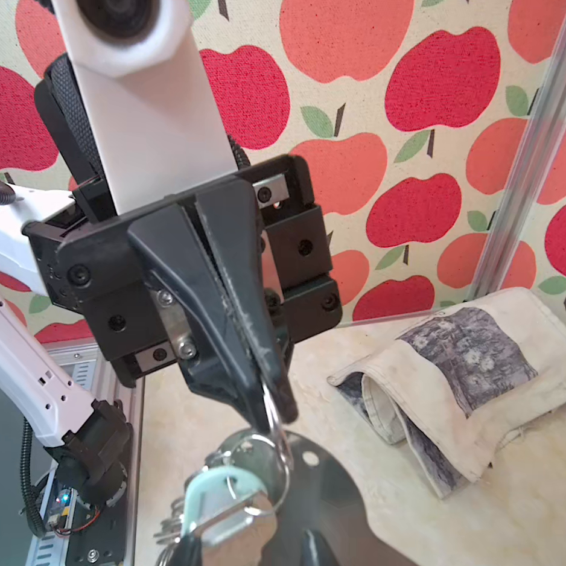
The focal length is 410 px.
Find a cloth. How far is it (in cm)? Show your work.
Position in the image: (490, 363)
Opposite edges: (386, 441), (554, 314)
Apparent size = sqrt((554 - 386)**2 + (441 - 314)**2) = 211 px
Physical size ~ 34.8 cm
Distance = focal length * physical size / apparent size = 410 * 34.8 / 211 = 67.6 cm
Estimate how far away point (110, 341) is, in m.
0.146
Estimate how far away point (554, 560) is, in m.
0.491
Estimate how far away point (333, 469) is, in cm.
58.9
